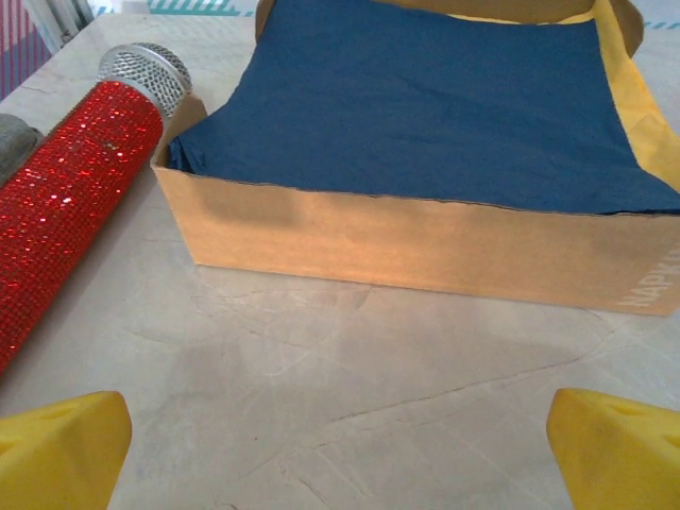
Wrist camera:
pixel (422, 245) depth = 153 millimeters
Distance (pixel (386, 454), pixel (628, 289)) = 111 millimeters
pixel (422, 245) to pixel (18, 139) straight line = 202 millimeters
